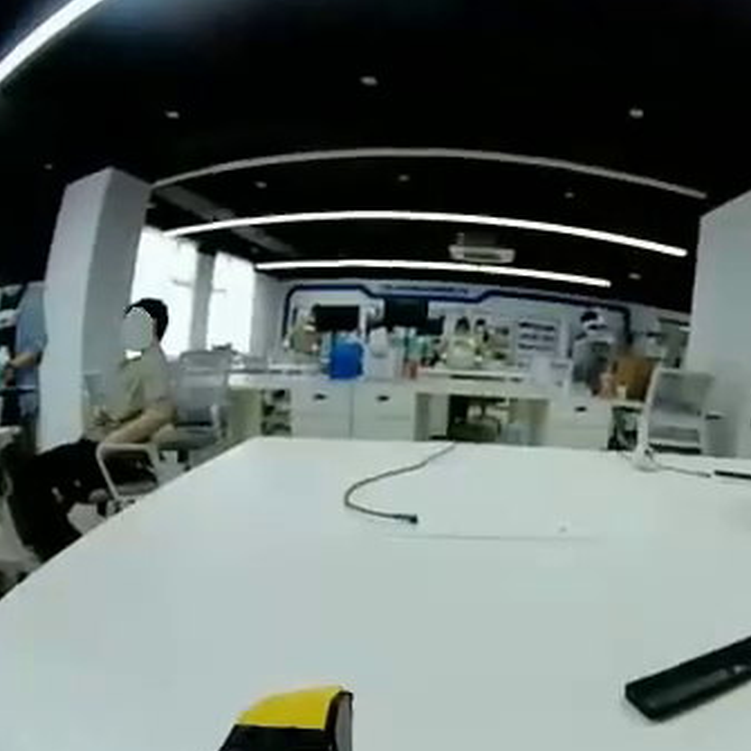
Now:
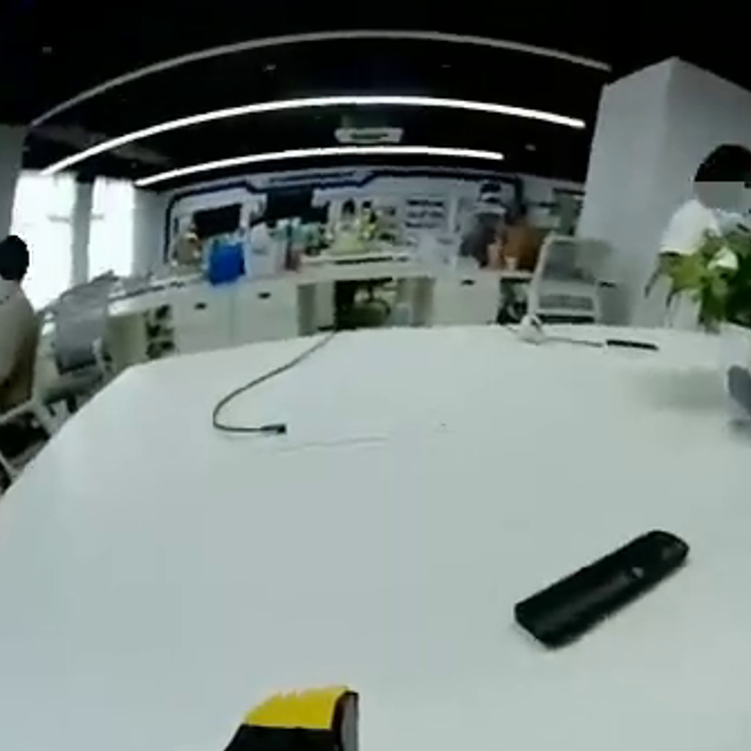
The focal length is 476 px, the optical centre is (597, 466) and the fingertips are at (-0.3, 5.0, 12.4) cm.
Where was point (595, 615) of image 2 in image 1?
[696, 700]
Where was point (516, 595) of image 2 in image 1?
[626, 678]
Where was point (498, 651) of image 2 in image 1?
[607, 722]
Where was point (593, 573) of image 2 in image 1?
[696, 665]
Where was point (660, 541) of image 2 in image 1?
out of view
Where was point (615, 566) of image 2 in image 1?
[716, 661]
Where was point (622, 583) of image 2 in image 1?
[722, 676]
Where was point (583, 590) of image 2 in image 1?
[688, 678]
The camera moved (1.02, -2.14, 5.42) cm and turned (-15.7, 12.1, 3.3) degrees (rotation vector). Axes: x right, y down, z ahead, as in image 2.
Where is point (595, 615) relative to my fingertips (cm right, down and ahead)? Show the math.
Same point in image 1: (696, 700)
Lens distortion: too large to triangulate
Estimated depth ≈ 29.9 cm
Right of the camera ≈ -0.2 cm
Down from the camera ≈ 9.7 cm
From the fingertips = (right, down, depth) - fingertips = (-0.2, 9.7, 29.9) - (-0.3, 5.0, 12.4) = (0.1, 4.7, 17.5) cm
If I closed now, would that point be between the fingertips? no
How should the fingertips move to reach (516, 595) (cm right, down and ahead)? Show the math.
Same point in image 1: (626, 678)
Lens distortion: too large to triangulate
Estimated depth ≈ 31.6 cm
Right of the camera ≈ -5.6 cm
Down from the camera ≈ 8.9 cm
From the fingertips = (right, down, depth) - fingertips = (-5.6, 8.9, 31.6) - (-0.3, 5.0, 12.4) = (-5.3, 3.9, 19.2) cm
If I closed now, would that point be between the fingertips? no
